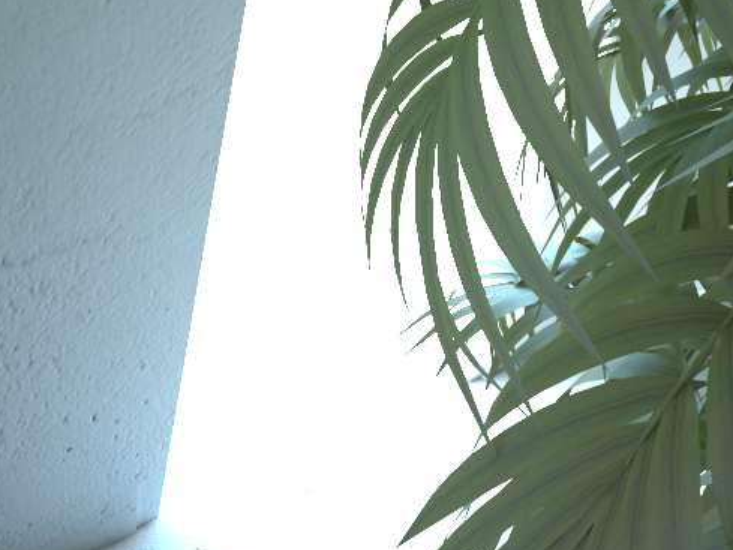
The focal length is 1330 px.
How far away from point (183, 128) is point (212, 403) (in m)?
1.19

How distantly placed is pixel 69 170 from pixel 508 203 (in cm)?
129

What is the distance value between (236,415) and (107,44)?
53.2 inches

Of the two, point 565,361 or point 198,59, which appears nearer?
point 565,361

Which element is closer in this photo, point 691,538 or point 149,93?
point 691,538

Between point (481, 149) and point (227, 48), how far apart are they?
1.23 meters

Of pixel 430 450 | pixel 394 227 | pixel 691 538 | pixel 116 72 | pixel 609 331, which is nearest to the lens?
pixel 691 538

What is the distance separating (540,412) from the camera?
15.6 inches

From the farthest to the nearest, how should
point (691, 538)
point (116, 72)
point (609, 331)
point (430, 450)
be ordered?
point (430, 450), point (116, 72), point (609, 331), point (691, 538)

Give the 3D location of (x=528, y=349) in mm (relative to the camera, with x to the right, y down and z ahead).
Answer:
(91, 42, 747)

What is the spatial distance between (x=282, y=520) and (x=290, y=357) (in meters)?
0.57

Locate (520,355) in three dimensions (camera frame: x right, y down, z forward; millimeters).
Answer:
(87, 45, 748)

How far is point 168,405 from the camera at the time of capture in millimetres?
2151

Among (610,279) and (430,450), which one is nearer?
(610,279)

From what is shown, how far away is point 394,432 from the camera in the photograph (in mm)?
2601

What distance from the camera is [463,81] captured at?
0.38m

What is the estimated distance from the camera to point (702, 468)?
2.21ft

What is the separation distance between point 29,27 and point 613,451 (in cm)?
113

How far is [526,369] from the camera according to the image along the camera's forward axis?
41cm

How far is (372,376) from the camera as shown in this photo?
2.79m

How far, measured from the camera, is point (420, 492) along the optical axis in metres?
2.37

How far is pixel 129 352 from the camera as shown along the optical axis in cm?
197

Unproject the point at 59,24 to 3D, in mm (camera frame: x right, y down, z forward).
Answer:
(-316, -260, 1404)
